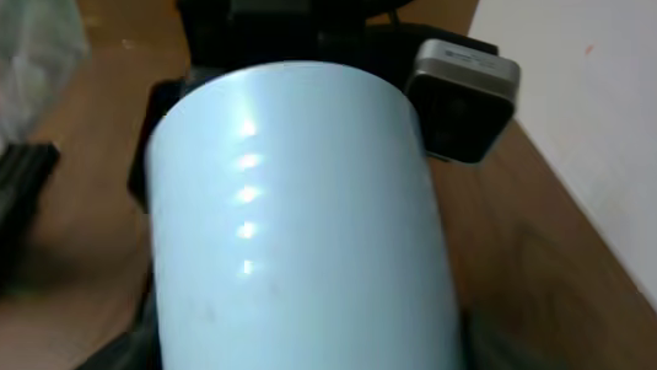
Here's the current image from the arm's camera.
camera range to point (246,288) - 6.9 cm
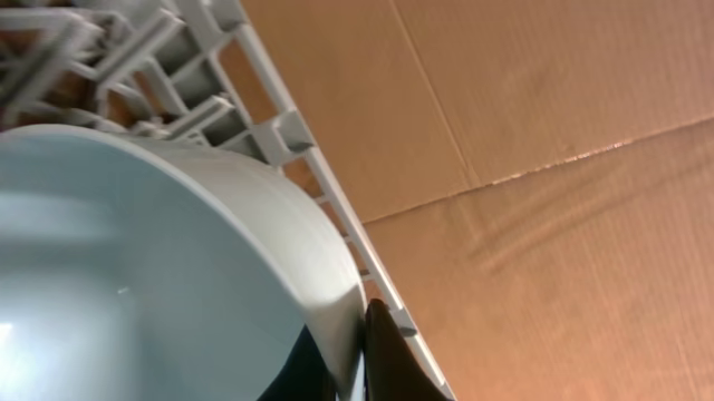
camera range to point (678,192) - 32.0 cm
